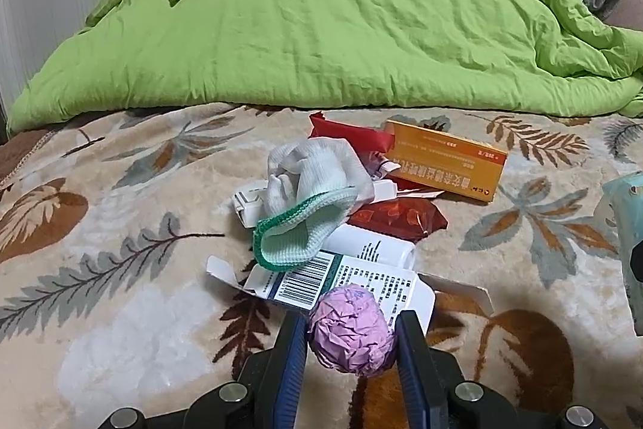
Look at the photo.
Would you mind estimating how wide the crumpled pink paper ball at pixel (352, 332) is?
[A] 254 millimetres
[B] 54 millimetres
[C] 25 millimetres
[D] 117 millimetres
[C]
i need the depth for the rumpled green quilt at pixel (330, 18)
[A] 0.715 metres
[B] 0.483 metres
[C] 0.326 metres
[B]
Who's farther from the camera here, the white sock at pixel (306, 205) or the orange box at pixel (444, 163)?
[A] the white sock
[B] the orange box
[B]
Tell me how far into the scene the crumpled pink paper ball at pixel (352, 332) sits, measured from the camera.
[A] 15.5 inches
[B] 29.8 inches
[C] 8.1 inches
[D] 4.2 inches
[D]
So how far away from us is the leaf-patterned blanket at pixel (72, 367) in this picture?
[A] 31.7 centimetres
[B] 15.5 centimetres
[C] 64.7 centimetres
[B]
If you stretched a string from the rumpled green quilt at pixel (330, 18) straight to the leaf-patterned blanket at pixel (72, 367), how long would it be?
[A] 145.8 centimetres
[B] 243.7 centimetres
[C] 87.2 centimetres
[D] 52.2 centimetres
[D]
